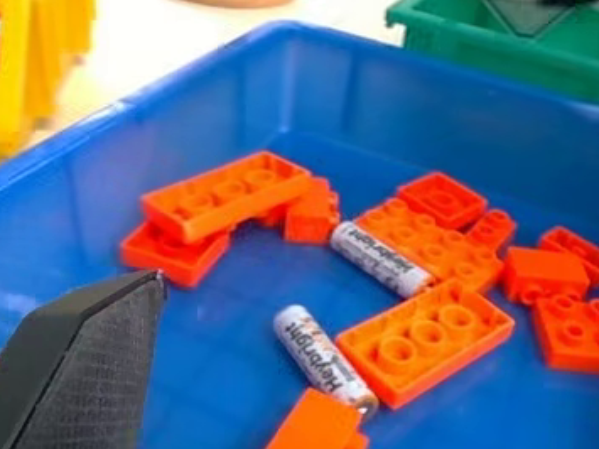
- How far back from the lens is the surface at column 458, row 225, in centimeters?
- About 29.7 cm
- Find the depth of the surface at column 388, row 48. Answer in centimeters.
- About 33.7 cm
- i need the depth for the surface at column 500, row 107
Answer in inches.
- About 12.7 in
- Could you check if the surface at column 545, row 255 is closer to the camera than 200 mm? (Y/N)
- N
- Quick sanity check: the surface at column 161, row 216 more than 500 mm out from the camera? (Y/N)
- N
